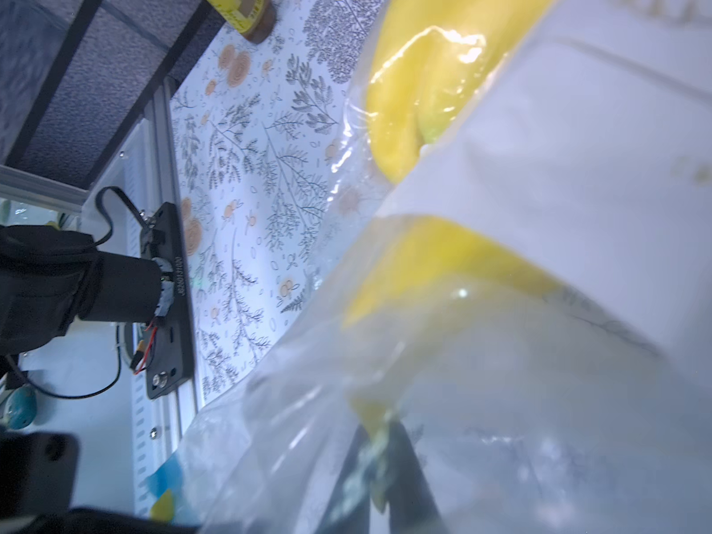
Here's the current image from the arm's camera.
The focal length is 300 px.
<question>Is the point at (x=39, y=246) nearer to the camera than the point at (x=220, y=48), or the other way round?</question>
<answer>point at (x=39, y=246)</answer>
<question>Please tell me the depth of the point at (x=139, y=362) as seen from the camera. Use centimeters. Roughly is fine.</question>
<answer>34</answer>
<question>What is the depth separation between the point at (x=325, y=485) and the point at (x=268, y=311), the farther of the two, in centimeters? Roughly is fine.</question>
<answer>18</answer>
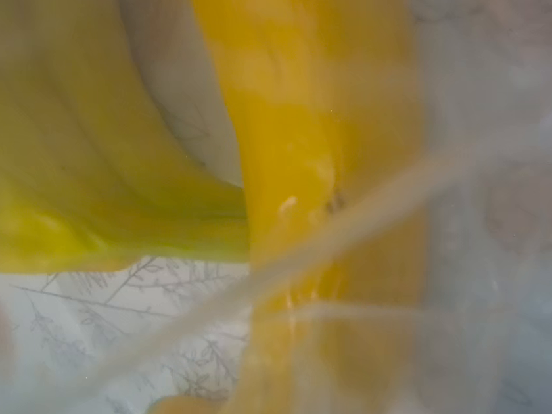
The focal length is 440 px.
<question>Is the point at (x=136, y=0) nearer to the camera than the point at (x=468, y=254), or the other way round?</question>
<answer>point at (x=468, y=254)</answer>
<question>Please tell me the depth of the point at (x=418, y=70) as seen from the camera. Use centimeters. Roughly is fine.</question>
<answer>9</answer>
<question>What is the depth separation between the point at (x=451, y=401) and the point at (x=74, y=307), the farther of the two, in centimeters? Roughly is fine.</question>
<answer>8</answer>
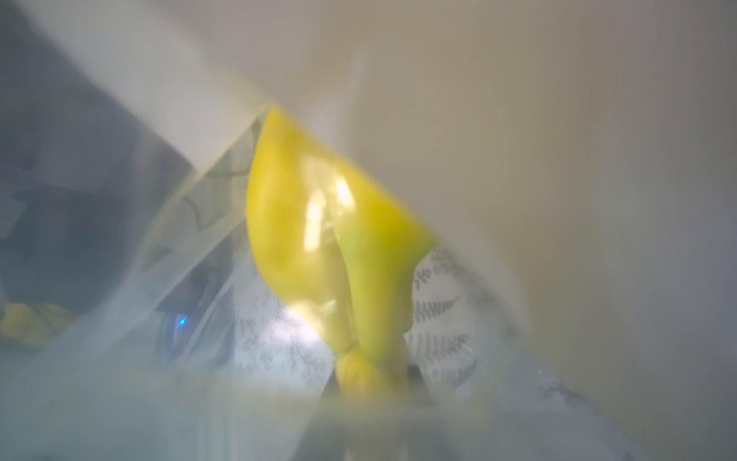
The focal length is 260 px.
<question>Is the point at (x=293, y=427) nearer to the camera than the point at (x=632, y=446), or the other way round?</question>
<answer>point at (x=632, y=446)</answer>
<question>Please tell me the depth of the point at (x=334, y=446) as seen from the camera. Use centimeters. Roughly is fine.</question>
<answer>7</answer>
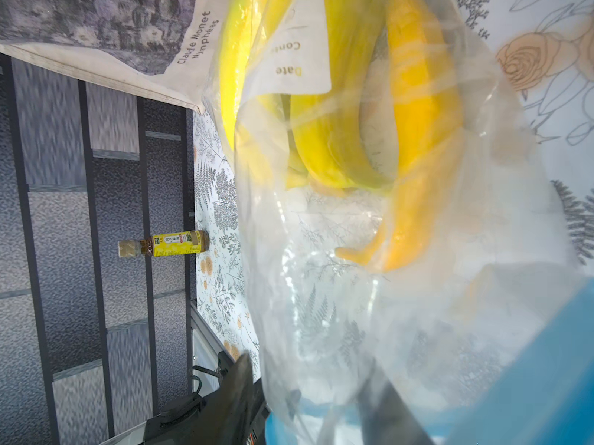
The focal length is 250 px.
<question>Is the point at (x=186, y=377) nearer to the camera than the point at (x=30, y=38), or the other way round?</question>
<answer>point at (x=30, y=38)</answer>
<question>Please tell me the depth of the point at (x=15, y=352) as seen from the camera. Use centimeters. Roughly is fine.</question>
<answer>48</answer>
